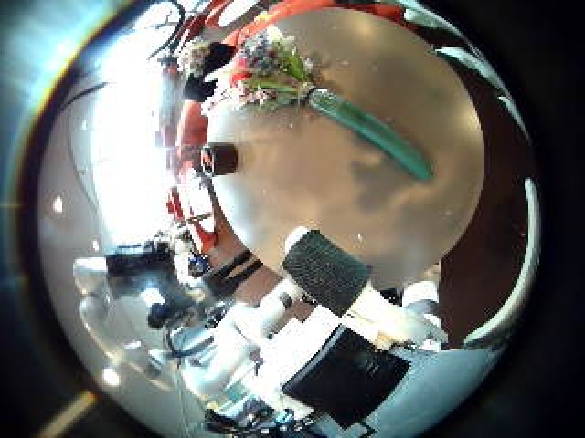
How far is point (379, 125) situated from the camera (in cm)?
16.4

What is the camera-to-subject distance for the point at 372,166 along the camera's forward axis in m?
0.229

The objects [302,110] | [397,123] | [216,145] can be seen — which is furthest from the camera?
[216,145]

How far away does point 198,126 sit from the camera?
3.640 feet

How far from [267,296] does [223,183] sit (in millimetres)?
496

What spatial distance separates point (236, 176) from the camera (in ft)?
1.588

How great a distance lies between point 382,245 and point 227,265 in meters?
1.734

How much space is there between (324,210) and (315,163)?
4.44 inches

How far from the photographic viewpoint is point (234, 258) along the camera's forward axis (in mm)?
1715

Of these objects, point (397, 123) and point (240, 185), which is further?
point (240, 185)

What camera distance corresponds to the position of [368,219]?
26.7 cm

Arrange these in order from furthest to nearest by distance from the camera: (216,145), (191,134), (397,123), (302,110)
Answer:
(191,134) → (216,145) → (302,110) → (397,123)

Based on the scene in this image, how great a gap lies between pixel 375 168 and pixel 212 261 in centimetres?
497.9

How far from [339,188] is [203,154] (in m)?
0.437

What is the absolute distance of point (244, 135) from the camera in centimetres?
39.5

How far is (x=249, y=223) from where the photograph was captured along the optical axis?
53.6cm

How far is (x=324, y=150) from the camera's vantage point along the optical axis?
10.77 inches

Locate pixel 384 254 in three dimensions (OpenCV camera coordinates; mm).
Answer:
(217, 88, 264)

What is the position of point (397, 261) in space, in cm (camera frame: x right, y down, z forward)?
(24.5, 10.4, 24.8)

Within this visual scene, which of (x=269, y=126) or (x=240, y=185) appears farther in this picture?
(x=240, y=185)

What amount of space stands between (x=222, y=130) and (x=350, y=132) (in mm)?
471

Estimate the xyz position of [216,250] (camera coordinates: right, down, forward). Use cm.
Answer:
(-190.8, 94.6, 337.1)
